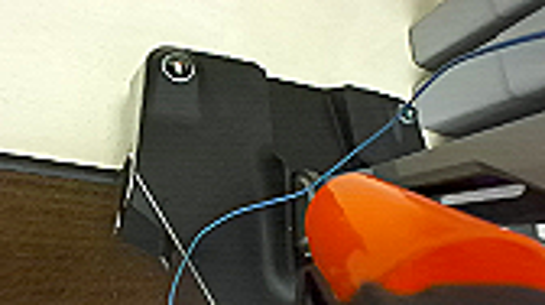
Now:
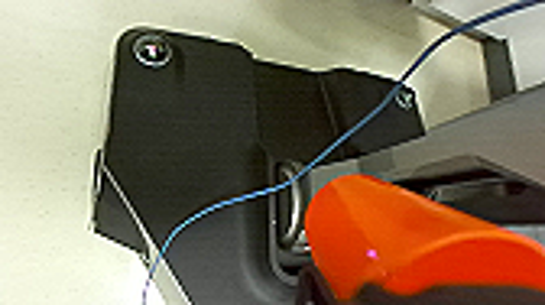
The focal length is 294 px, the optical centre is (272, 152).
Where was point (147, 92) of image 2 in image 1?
[173, 105]
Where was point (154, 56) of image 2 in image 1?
[179, 73]
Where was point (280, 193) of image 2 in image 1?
[297, 200]
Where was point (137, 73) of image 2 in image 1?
[165, 87]
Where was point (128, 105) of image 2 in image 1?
[156, 117]
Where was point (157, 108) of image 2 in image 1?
[182, 120]
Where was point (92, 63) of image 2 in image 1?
[113, 77]
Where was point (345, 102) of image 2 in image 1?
[353, 117]
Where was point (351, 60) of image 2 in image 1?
[355, 77]
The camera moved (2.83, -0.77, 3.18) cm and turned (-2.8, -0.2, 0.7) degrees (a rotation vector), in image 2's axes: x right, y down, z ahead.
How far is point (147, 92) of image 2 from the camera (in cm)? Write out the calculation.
Same point in image 1: (173, 105)
Lens distortion: small
With the camera's turn undone = (173, 105) rotated by (2.8, 0.2, -0.7) degrees = (173, 91)
Disparity in x = 173 - 147 = 26 px
Pixels from centre = 173 - 272 = -99 px
Depth = (focal length * move right - pixels from centre * move ahead) / disparity = (294 * 2.83 - (-99) * 3.18) / 26 = (832.02 - (-314.82)) / 26 = 1146.84 / 26 = 44.1 cm
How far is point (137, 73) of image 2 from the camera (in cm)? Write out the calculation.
Same point in image 1: (165, 87)
Lens distortion: small
With the camera's turn undone = (165, 87) rotated by (2.8, 0.2, -0.7) degrees = (164, 73)
Disparity in x = 164 - 137 = 27 px
Pixels from centre = 164 - 272 = -108 px
Depth = (focal length * move right - pixels from centre * move ahead) / disparity = (294 * 2.83 - (-108) * 3.18) / 27 = (832.02 - (-343.44)) / 27 = 1175.46 / 27 = 43.5 cm
